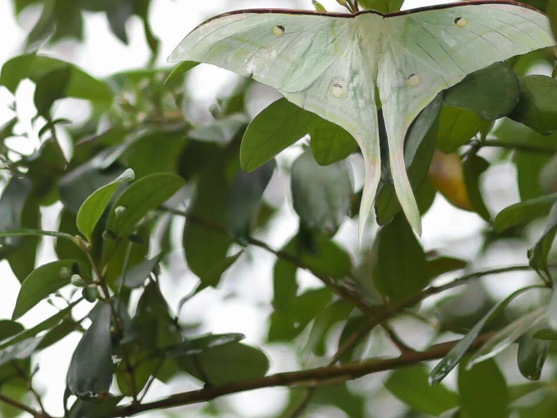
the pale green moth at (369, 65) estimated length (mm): 104
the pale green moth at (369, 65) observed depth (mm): 307
